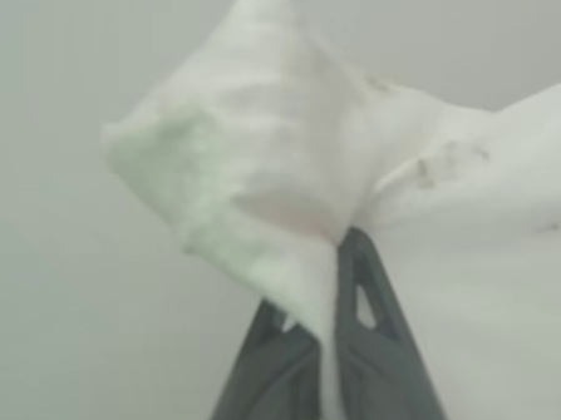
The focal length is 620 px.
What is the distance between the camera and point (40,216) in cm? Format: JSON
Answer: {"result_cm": 41.0}
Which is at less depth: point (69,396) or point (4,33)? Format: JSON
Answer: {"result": "point (4,33)"}
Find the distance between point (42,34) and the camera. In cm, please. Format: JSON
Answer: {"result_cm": 37.4}
